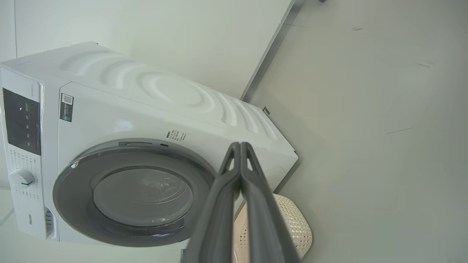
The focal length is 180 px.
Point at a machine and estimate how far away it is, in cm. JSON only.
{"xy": [164, 91], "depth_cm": 55.3}
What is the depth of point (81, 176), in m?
0.419
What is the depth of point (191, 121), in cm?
48.1
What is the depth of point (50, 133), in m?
0.374
